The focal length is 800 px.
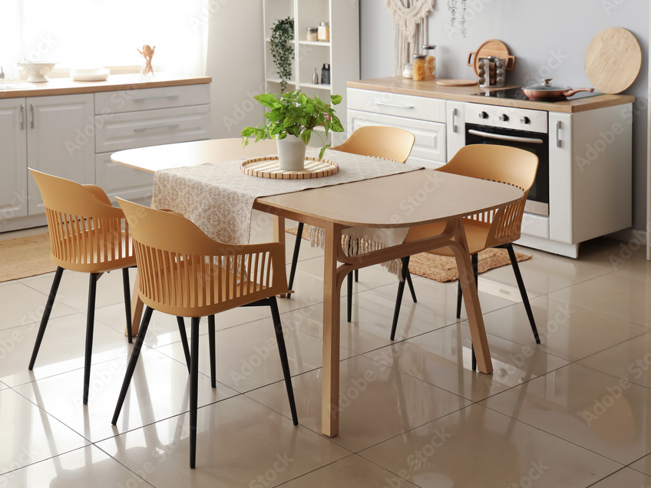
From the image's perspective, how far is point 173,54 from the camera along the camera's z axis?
20.5ft

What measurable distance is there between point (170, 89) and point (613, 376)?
12.4ft

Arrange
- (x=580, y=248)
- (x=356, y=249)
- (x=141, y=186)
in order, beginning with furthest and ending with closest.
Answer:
(x=141, y=186) → (x=580, y=248) → (x=356, y=249)

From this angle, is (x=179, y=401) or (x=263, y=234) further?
(x=263, y=234)

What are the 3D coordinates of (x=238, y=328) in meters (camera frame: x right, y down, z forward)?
(-0.39, 0.38, 3.60)

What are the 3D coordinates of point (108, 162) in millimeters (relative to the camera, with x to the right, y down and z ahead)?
(-1489, -561, 5441)

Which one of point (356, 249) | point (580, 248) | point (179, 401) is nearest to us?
point (179, 401)

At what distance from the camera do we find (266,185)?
2955 mm

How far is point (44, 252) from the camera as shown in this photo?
4.73 metres

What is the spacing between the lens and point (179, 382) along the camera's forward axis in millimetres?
3056

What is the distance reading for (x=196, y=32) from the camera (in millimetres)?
6285

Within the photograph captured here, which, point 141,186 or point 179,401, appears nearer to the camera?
point 179,401

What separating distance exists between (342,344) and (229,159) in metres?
0.94

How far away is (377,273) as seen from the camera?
4.38 m

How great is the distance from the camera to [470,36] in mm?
5359

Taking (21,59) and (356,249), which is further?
(21,59)

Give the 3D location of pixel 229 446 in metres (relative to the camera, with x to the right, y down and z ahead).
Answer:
(-0.31, 0.66, 2.59)

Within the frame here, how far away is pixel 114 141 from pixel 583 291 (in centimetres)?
324

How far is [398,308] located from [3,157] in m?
2.89

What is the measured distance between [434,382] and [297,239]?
124 centimetres

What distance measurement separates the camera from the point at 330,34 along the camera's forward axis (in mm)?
5967

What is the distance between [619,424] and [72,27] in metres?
4.73

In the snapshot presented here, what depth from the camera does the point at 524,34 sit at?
501cm
